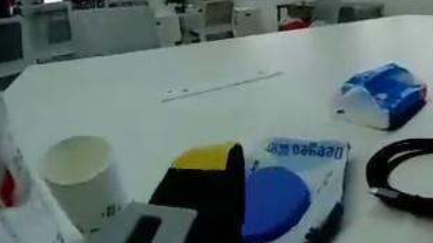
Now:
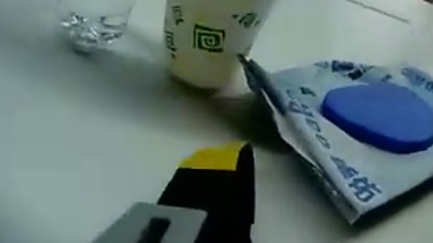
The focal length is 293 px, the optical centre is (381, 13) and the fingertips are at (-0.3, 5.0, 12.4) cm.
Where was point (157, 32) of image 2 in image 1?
[79, 237]
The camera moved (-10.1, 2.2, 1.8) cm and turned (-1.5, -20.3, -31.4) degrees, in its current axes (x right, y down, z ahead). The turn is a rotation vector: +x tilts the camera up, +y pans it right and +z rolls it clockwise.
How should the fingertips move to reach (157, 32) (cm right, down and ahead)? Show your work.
Same point in image 1: (79, 237)
Lens distortion: too large to triangulate
Depth: about 16.0 cm
Right of the camera: about -15.6 cm
Down from the camera: about 1.3 cm
Offset = (right, down, depth) - fingertips = (-15.6, 1.3, 16.0) - (-0.3, 5.0, 12.4) = (-15.3, -3.7, 3.6) cm
Between the fingers? no
